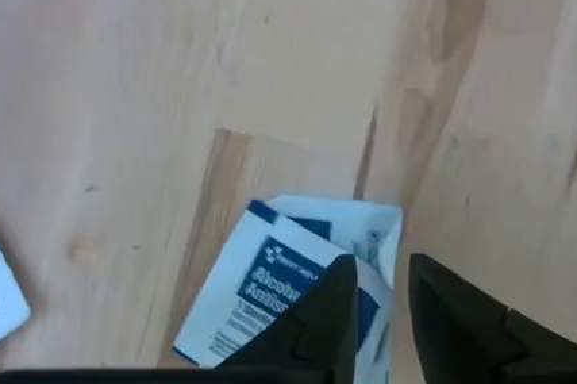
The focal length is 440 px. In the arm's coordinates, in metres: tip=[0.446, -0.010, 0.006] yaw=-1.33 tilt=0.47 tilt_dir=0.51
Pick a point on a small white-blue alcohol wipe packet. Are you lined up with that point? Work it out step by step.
Small white-blue alcohol wipe packet: at (276, 257)
Where the gripper would land: (393, 277)
Error right in the image ≈ -0.032 m
Error up in the image ≈ 0.005 m
Image right, in the arm's axes = (cos(yaw), sin(yaw)) = (cos(-1.33), sin(-1.33)) = (0.238, -0.971)
Image up, in the arm's axes = (-sin(yaw), cos(yaw)) = (0.971, 0.238)
Move = error right × image right + error up × image up = -0.032 × (0.238, -0.971) + 0.005 × (0.971, 0.238) = (-0.003, 0.032) m
New position = tip + move = (0.446, -0.010) + (-0.003, 0.032) = (0.443, 0.022) m
Distance to move = √((-0.003)² + 0.032²) = 0.032 m
Lined up (within 0.02 m)? 0.032 ≥ 0.02, so no
